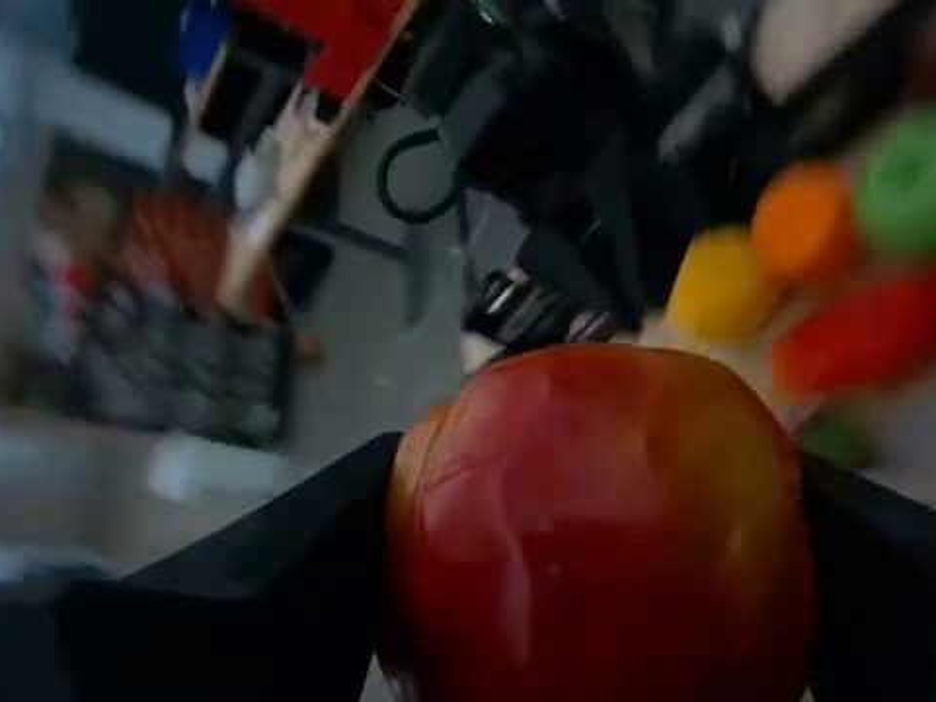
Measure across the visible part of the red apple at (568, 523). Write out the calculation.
Physical size ≈ 5.3 cm
Endpoints: (389, 523), (802, 523)
Apparent size = 802 - 389 = 413 px
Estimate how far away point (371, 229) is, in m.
3.533
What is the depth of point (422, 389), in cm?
276.5
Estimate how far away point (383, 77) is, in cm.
202.0
